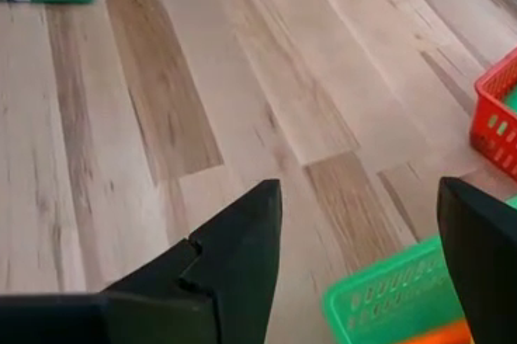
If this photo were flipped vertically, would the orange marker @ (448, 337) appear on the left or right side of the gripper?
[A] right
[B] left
A
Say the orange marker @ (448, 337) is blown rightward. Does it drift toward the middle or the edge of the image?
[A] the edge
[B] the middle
A
